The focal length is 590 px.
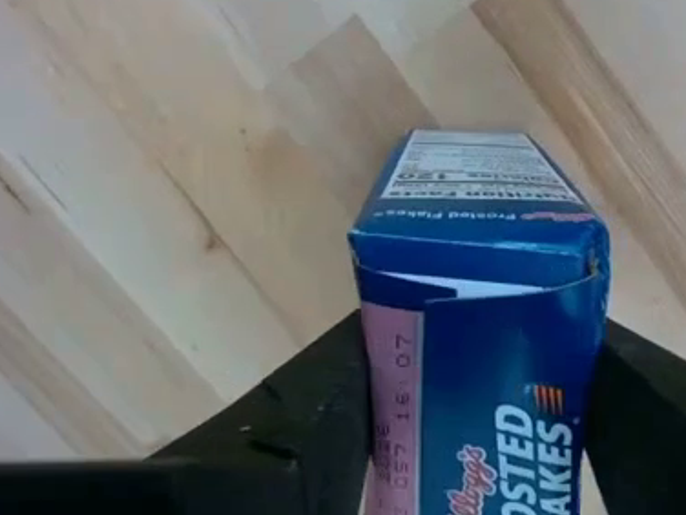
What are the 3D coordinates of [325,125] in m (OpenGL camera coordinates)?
(-0.005, 0.045, -0.203)

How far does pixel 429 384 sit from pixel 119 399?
203 mm

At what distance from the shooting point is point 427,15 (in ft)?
0.606

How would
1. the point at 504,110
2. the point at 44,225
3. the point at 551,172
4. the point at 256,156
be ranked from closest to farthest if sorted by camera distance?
the point at 551,172 → the point at 504,110 → the point at 256,156 → the point at 44,225

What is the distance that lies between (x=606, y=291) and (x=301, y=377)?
4.6 centimetres

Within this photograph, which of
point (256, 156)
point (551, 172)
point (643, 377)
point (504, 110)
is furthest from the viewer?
point (256, 156)

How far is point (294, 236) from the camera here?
218 mm

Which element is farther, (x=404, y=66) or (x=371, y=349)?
(x=404, y=66)

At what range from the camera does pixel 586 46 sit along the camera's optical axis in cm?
17.7

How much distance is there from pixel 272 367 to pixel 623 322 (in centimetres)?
13.3

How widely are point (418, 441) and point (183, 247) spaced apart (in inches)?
6.31

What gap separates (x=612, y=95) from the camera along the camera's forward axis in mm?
180

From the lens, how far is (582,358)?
0.082 m

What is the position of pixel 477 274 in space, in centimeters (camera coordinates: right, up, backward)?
(1.9, -0.2, -8.1)

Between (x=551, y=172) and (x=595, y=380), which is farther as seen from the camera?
(x=551, y=172)

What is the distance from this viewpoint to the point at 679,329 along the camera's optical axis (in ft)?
0.652

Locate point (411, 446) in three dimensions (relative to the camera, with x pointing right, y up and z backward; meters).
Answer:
(0.010, -0.028, -0.087)

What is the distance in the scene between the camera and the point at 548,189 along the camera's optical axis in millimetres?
105

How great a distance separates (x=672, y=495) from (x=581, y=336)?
0.076 feet

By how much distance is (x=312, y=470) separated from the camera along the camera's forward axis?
64 millimetres

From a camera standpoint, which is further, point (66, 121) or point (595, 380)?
point (66, 121)

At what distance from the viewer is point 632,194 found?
0.617 ft

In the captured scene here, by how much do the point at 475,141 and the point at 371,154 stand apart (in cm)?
4.8
